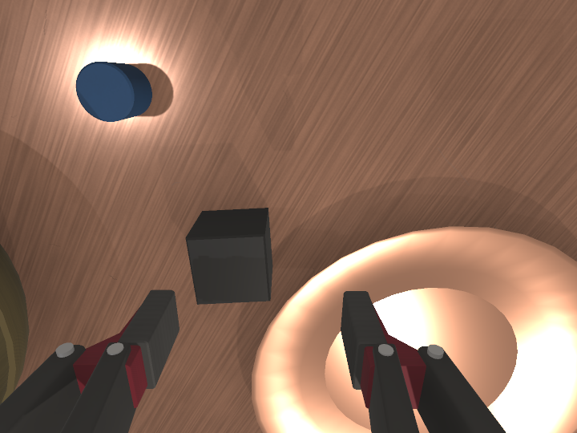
- fingertip move to the cylinder at [113, 91]: Left by 6.2 cm / up by 8.2 cm / forward by 4.0 cm
- distance, fingertips to the block at [231, 256]: 3.3 cm
- the plate at [425, 301] left-right offset from the fingertips: Right by 9.4 cm
- TCP approach offset of the point at [232, 237]: 2.7 cm
